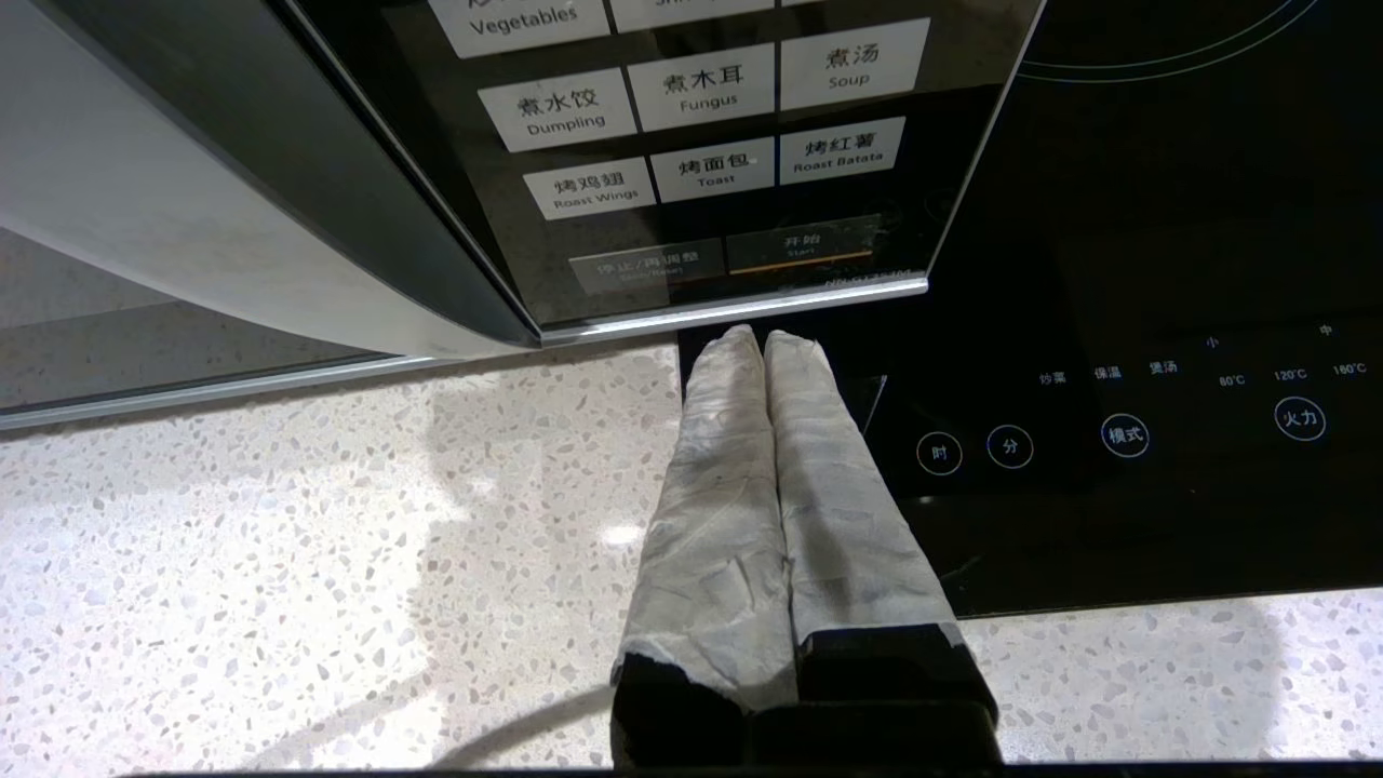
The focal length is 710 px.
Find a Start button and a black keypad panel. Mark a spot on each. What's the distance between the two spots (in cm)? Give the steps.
Start button: pixel (800, 245), depth ~ 15.7 cm
Black keypad panel: pixel (692, 130), depth ~ 11.8 cm
Gap across the image ~ 2.6 cm
Depth gap = 15.7 - 11.8 = 3.9 cm
Straight-line distance = sqrt(gap across the image**2 + depth gap**2) = sqrt(2.6**2 + 3.9**2) = 4.7 cm
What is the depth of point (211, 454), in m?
0.227
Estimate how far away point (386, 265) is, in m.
0.110
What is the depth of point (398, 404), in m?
0.225
